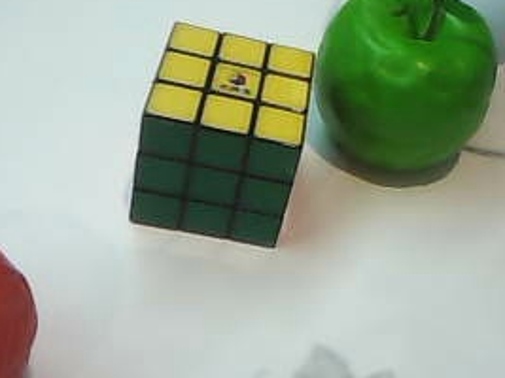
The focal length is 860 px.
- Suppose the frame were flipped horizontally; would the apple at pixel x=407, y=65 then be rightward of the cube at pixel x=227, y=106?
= no
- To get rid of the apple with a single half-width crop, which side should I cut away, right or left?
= right
